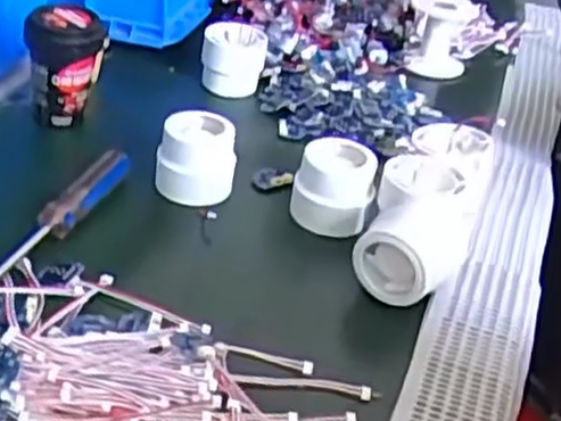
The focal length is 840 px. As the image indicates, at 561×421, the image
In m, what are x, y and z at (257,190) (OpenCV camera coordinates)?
(-0.017, -0.015, 0.617)

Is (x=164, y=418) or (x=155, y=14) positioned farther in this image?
(x=155, y=14)

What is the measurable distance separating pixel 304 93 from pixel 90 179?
242 mm

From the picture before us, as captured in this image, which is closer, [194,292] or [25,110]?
[194,292]

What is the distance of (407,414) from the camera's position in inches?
17.43

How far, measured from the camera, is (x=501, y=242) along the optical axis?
58.9 cm

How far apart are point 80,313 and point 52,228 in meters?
0.077

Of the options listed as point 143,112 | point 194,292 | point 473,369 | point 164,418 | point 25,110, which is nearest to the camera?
point 164,418

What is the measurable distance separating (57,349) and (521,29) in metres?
0.758

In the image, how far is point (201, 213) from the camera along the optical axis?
57.6 centimetres

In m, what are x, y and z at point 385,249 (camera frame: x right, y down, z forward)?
(0.062, 0.023, 0.514)

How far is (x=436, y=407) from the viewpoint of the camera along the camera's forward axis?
17.62 inches

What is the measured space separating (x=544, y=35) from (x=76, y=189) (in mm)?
662

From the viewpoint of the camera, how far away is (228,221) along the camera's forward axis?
576 millimetres

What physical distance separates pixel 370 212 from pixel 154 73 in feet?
0.918

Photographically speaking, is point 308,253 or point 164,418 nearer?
point 164,418

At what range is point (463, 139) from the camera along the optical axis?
0.622 meters

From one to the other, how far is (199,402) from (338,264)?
182mm

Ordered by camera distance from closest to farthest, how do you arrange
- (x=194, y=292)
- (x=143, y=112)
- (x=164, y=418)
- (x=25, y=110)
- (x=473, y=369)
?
(x=164, y=418) → (x=473, y=369) → (x=194, y=292) → (x=25, y=110) → (x=143, y=112)

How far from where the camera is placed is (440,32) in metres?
0.877

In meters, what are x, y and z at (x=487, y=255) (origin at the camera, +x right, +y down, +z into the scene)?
(0.134, 0.029, 0.570)

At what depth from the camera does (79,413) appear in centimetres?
40.3

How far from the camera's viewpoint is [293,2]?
0.829 meters
